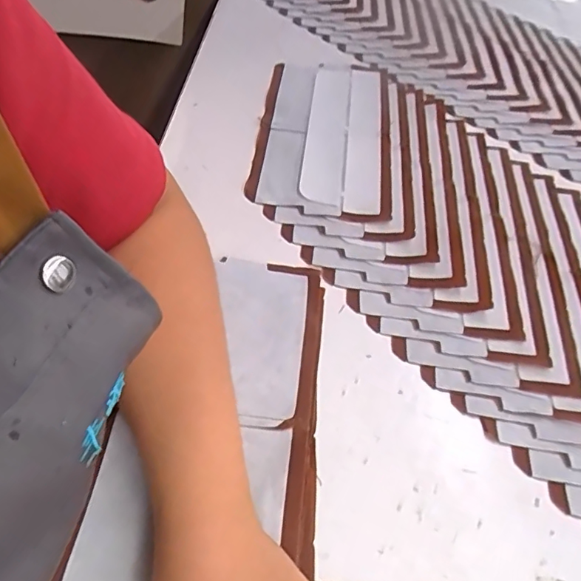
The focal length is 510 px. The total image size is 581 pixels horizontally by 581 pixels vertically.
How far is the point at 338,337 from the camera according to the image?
366 mm

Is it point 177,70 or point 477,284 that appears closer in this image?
point 477,284

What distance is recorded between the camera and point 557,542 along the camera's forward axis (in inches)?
11.55

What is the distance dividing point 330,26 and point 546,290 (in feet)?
1.46

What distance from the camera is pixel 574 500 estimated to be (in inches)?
12.10

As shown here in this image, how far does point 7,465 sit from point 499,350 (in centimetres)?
30.8

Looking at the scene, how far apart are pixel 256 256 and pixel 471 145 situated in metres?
0.27

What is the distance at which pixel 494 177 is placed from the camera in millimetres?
474

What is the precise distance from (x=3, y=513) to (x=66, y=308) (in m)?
0.08

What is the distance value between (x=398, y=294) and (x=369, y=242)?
0.05 meters

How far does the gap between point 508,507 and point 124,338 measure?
240mm

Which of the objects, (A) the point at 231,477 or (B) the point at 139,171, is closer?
(A) the point at 231,477

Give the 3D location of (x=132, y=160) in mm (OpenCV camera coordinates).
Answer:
(-92, -76, 292)

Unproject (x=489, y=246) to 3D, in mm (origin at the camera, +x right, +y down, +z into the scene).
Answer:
(160, -36, 415)

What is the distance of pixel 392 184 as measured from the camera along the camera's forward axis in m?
0.45

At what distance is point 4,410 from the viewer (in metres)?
0.17

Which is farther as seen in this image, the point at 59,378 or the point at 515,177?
the point at 515,177

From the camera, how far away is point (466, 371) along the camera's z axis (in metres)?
0.35

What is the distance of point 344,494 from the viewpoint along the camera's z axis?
30.1 cm

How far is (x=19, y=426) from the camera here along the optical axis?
0.579 ft

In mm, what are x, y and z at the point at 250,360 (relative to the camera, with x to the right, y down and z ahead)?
(-26, 46, 333)

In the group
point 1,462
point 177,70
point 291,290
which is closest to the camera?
point 1,462

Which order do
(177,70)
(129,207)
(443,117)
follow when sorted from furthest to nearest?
(177,70), (443,117), (129,207)
